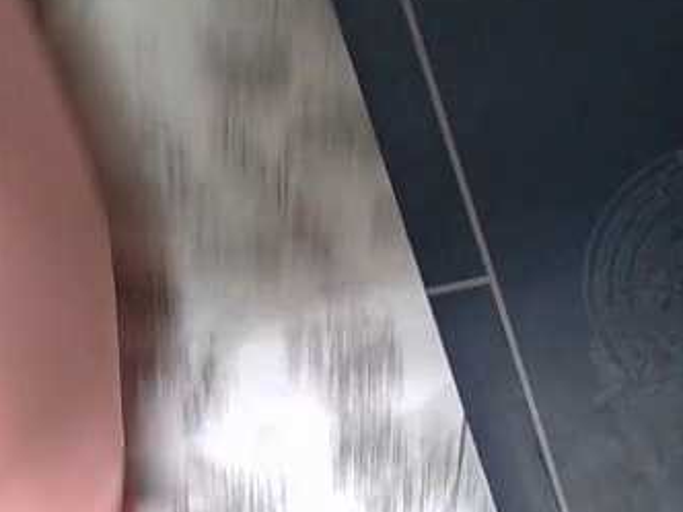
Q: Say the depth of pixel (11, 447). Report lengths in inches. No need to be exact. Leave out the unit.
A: 5
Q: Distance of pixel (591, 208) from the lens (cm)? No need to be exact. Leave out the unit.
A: 9
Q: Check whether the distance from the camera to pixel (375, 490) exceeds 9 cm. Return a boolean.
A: true
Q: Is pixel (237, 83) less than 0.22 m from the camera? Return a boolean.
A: true
